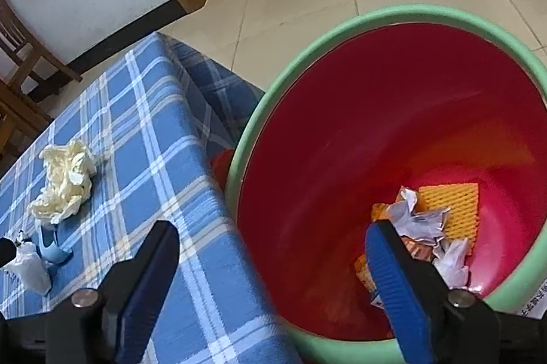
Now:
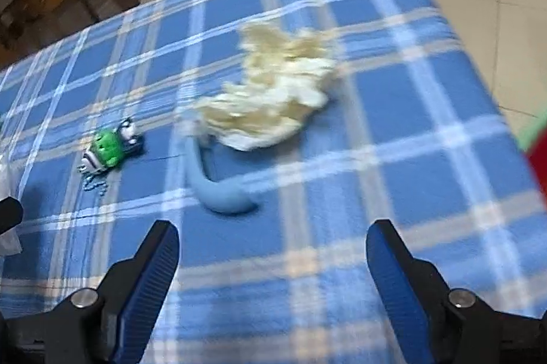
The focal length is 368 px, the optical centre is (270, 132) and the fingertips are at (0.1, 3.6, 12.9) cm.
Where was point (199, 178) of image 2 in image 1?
[47, 248]
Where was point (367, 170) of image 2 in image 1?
[115, 208]
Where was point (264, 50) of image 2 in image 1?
[56, 162]
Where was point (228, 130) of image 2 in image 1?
[50, 215]
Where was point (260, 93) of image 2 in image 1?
[55, 188]
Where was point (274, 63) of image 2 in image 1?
[60, 168]
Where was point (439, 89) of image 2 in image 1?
[154, 138]
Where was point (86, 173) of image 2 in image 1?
[8, 271]
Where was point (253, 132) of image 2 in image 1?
[60, 211]
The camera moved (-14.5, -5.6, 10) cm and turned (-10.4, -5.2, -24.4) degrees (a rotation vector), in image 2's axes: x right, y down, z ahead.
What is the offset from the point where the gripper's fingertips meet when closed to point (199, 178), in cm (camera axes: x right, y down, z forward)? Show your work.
In image 1: (47, 248)
Lens distortion: too large to triangulate
Estimated depth ~ 19.0 cm
Right of the camera = (x - centre x) * depth / focal length = (199 - 270) * 19.0 / 368 = -3.7 cm
Down from the camera = (y - centre y) * depth / focal length = (178 - 132) * 19.0 / 368 = 2.4 cm
Offset = (right, down, depth) - fingertips = (-3.7, 2.4, 19.0) - (0.1, 3.6, 12.9) = (-3.8, -1.2, 6.1) cm
Would closing now pinch that exact spot? no
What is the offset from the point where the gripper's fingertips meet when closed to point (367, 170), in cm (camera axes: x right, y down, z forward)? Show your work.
In image 1: (115, 208)
Lens distortion: too large to triangulate
Estimated depth ~ 17.3 cm
Right of the camera = (x - centre x) * depth / focal length = (367 - 270) * 17.3 / 368 = 4.6 cm
Down from the camera = (y - centre y) * depth / focal length = (170 - 132) * 17.3 / 368 = 1.8 cm
Offset = (right, down, depth) - fingertips = (4.6, 1.8, 17.3) - (0.1, 3.6, 12.9) = (4.5, -1.8, 4.4) cm
Would closing now pinch that exact spot? no
